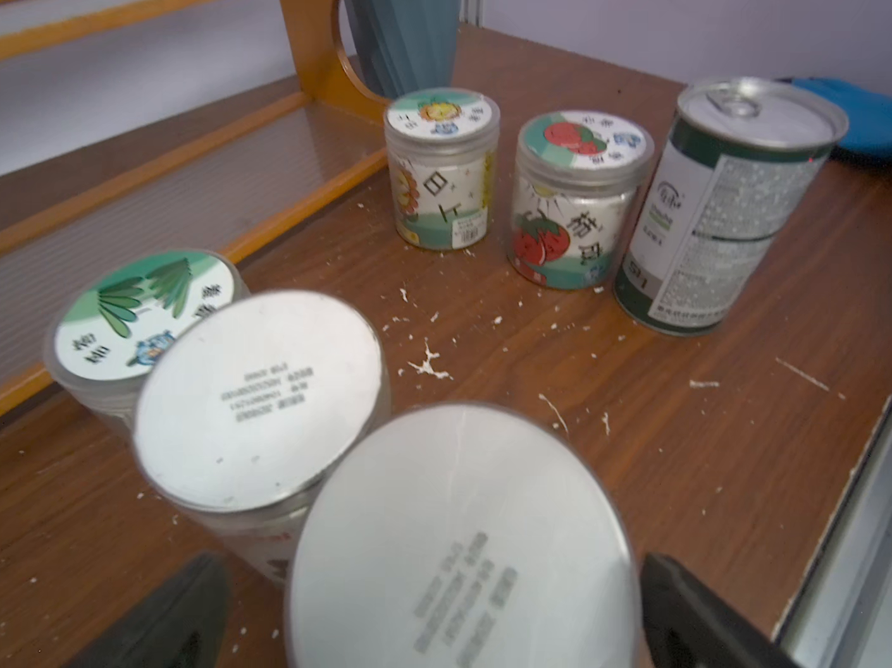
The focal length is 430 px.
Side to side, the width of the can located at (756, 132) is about 7.1 cm.
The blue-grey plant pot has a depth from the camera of 45.2 cm.
